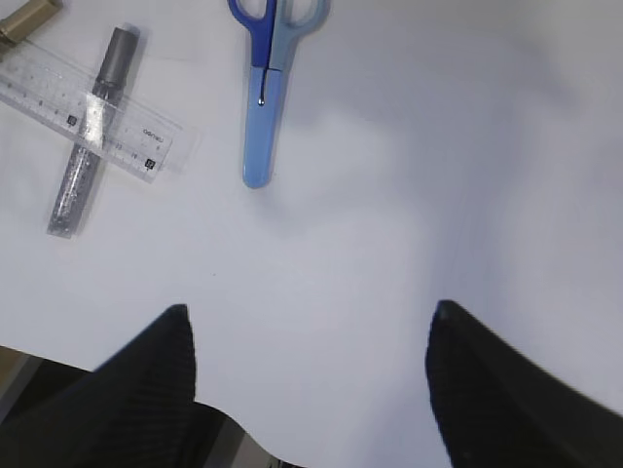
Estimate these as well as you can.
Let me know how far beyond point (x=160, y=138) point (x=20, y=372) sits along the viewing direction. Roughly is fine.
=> 40cm.
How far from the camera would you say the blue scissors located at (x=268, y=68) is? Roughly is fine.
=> 27cm.
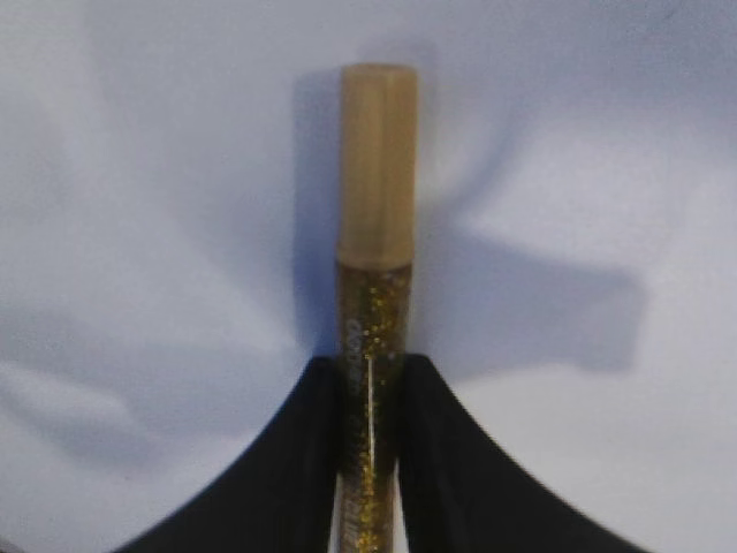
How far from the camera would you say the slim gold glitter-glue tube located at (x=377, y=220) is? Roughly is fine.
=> 9cm.
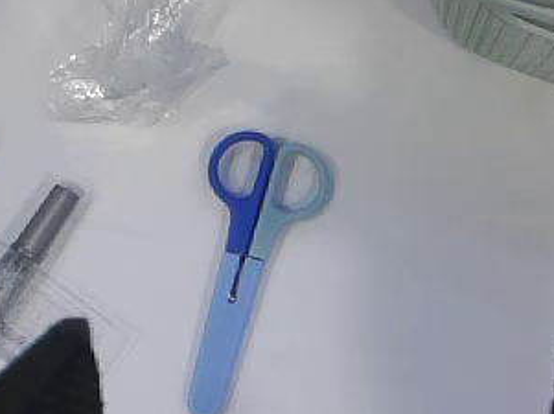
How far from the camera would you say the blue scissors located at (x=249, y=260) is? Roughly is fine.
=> 39cm.
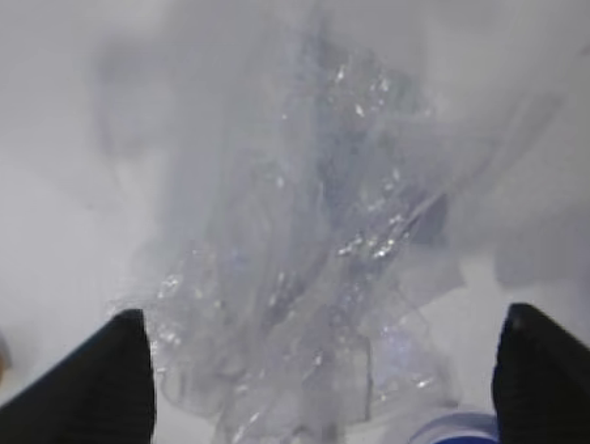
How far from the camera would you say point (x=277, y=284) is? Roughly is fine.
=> 15cm.
